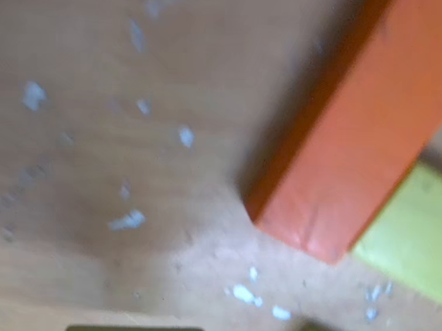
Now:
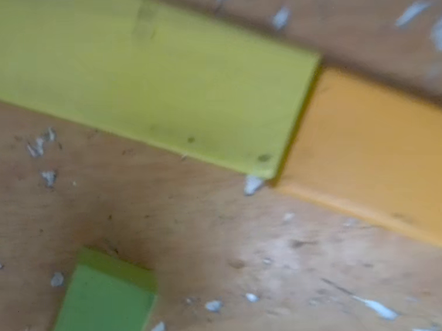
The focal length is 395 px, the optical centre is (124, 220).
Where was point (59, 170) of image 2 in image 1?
[380, 312]
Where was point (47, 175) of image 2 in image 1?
[370, 313]
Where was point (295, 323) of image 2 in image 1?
out of view
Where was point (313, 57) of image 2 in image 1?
out of view
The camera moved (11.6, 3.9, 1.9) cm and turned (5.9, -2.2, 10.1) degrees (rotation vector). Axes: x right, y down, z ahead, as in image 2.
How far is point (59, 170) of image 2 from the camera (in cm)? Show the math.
Same point in image 1: (380, 312)
Lens distortion: small, but non-square pixels can throw off triangulation
Depth ~ 10.9 cm
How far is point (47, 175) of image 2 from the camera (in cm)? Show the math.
Same point in image 1: (370, 313)
Lens distortion: small, but non-square pixels can throw off triangulation
Depth ~ 10.9 cm
